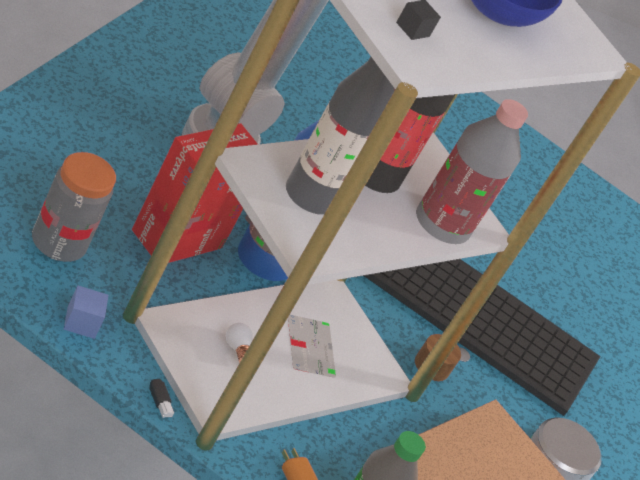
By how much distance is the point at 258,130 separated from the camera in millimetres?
2247

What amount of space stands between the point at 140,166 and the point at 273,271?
22.0cm

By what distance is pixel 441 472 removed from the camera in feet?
6.516

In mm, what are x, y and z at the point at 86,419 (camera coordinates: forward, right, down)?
(2955, -388, 298)

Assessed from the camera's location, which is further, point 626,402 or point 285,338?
point 626,402

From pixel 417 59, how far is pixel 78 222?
1.716ft

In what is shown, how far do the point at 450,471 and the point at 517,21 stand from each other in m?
0.547

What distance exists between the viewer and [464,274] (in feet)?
7.516

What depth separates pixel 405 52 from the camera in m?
1.644

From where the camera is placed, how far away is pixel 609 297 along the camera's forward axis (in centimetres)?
240.9

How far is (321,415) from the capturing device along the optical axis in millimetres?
2034

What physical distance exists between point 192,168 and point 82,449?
3.337ft

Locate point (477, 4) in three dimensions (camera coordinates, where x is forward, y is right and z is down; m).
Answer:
(1.722, 0.152, -0.228)

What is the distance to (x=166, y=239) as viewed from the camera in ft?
6.333

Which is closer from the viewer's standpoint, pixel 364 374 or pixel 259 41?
pixel 259 41

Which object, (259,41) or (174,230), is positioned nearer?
(259,41)

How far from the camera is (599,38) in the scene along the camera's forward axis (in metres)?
1.803
